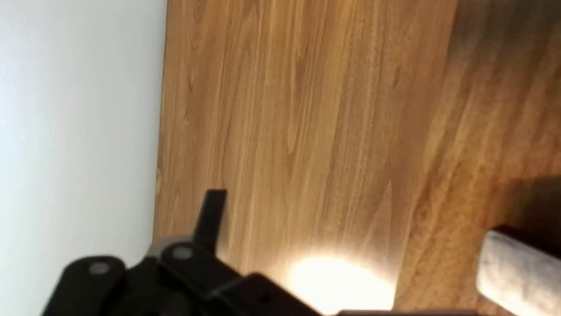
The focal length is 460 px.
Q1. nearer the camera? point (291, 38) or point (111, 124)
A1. Point (291, 38) is closer to the camera.

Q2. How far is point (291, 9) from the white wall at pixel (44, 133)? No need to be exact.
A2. Somewhere around 0.45m.

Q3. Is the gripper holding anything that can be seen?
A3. No, nothing can be seen in the gripper's grasp.

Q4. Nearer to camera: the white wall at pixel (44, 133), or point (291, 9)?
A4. Point (291, 9) is the nearer one.

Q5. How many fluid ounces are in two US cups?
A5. Two US cups hold 16 US fluid ounces.

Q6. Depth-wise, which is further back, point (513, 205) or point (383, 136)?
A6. Point (383, 136).

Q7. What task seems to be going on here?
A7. No clear task can be made out, as the gripper doesn't appear to be holding or moving anything.

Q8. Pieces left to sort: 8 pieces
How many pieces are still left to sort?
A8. There are 8 pieces left to sort.

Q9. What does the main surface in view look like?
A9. It is a brown surface with a wood grain pattern.

